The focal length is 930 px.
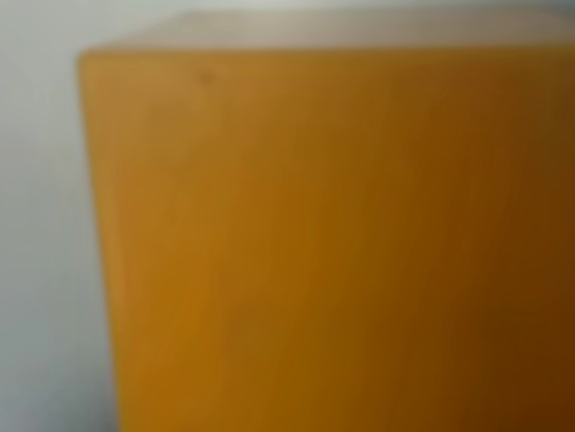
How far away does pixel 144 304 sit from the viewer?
0.084 meters

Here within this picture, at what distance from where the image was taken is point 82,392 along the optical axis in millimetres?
126

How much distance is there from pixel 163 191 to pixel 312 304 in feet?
0.054

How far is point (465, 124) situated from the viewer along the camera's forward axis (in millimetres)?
78

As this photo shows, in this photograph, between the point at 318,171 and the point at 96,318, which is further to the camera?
the point at 96,318

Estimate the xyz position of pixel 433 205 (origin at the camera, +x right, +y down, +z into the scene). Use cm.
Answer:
(1.2, -0.1, 8.0)

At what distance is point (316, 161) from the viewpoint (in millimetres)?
79

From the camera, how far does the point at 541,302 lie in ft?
0.267

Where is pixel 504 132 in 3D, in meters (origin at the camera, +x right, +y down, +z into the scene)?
(0.018, -0.007, 0.078)

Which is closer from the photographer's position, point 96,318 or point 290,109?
point 290,109

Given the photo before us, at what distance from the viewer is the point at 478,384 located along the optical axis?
0.275 ft

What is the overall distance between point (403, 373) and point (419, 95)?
0.083 feet

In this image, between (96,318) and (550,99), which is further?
(96,318)

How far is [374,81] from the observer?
0.253ft

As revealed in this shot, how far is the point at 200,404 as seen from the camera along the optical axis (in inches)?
3.40

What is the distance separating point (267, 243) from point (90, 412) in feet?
0.186

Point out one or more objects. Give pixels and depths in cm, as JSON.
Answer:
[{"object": "orange cube", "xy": [358, 276], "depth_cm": 8.2}]

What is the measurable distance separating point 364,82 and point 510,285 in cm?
2.2
